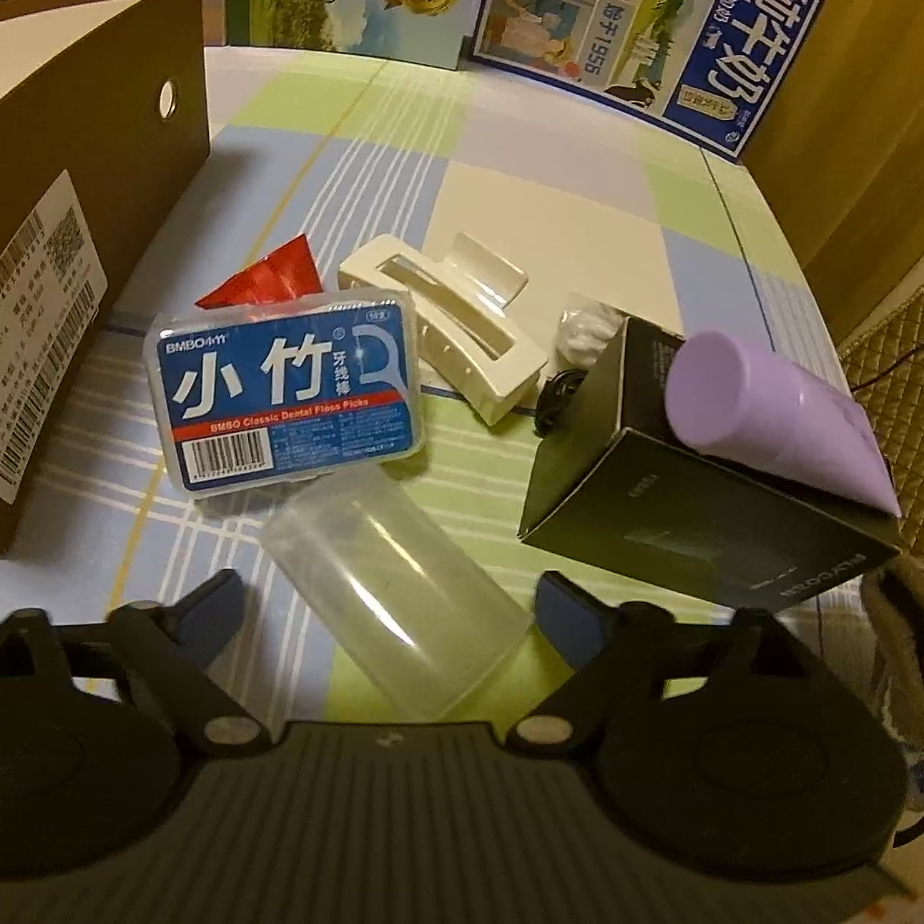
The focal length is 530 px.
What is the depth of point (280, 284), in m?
0.191
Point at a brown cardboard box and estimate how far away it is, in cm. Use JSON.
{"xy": [10, 295], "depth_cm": 13.2}
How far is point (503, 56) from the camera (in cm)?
37.5
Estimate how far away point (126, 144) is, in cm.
17.5
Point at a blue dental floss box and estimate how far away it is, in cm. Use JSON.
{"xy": [289, 402], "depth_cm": 16.0}
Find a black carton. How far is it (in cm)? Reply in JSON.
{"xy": [689, 495], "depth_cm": 13.2}
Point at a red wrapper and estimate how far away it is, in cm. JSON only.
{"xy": [267, 281], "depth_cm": 19.1}
